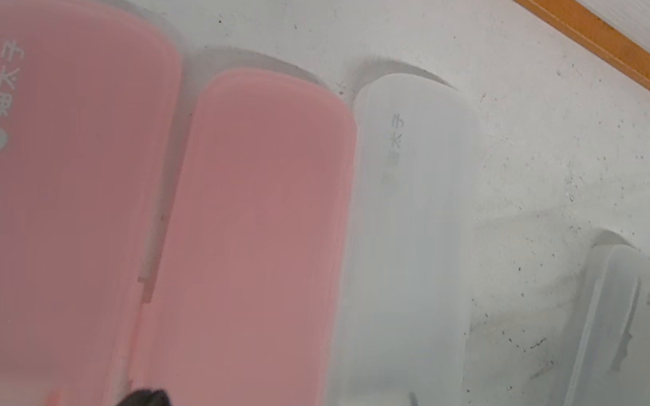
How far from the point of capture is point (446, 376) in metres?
0.295

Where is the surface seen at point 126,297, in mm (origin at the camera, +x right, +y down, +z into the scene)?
(-72, 31, 223)

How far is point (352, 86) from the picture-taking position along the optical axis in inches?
10.85

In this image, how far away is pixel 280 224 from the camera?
0.815 ft

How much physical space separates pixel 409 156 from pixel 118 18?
0.496ft

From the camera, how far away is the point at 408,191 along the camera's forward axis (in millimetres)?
287

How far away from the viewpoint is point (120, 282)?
0.729 feet

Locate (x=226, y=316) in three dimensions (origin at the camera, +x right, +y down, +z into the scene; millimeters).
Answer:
(-38, 41, 239)

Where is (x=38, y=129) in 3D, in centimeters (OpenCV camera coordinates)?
(-10.2, -2.7, 21.1)

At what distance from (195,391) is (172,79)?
0.117 meters

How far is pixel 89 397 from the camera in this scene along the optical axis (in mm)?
218

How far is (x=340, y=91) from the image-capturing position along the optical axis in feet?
0.894

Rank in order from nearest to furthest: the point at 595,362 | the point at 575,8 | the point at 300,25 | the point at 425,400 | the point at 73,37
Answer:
the point at 73,37 < the point at 300,25 < the point at 425,400 < the point at 575,8 < the point at 595,362

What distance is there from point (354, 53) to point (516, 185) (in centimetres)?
12.7

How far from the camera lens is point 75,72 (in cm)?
21.6

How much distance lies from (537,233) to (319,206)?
0.151 metres

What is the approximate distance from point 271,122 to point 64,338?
105mm

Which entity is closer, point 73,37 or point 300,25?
point 73,37

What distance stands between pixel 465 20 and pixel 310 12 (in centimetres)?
10.1

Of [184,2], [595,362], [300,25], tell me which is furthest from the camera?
[595,362]

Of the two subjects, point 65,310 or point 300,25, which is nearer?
point 65,310

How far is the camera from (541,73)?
0.329 metres

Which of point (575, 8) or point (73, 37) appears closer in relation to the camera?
point (73, 37)
